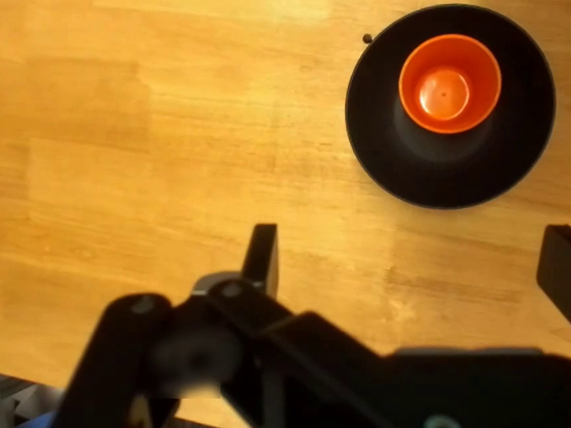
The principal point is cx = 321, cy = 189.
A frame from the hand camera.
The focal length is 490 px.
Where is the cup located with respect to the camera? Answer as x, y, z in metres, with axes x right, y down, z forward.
(0.122, -0.102, 0.461)

